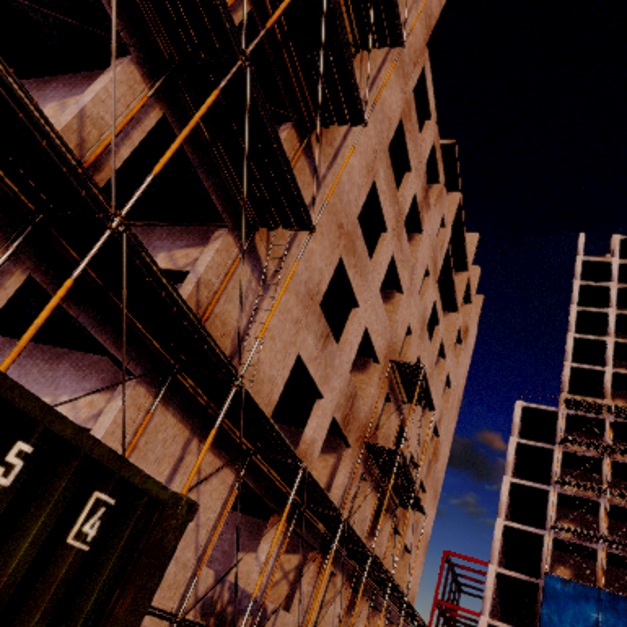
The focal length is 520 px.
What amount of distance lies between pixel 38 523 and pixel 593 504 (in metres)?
53.0

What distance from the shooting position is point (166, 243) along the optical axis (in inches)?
507

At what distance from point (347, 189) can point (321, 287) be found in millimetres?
3612

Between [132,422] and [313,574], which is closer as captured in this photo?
[132,422]

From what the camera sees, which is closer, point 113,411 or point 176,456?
point 113,411

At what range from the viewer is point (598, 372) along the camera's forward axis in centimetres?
5658

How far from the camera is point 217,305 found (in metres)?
11.8

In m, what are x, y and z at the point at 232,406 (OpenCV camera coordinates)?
(-1.74, 1.98, 11.12)

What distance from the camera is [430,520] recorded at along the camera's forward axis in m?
36.7

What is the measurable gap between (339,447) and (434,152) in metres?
16.1

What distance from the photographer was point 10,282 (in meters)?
7.41

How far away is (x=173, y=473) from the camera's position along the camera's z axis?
11026mm

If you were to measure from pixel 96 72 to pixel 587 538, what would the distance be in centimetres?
4837

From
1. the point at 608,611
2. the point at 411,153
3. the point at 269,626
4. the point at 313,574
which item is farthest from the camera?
the point at 608,611

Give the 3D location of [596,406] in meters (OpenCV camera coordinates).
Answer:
(26.59, 8.70, 48.58)

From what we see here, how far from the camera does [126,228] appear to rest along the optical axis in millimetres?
6954

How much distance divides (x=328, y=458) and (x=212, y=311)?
1159 centimetres

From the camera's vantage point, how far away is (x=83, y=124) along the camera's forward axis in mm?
8201

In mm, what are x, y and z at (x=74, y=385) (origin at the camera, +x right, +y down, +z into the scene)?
(-4918, 1470, 10751)

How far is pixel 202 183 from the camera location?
10937 millimetres

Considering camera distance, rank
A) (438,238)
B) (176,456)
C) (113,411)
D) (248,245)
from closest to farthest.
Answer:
(113,411) → (176,456) → (248,245) → (438,238)

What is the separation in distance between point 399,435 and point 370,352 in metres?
9.39

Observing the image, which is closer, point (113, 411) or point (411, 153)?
point (113, 411)
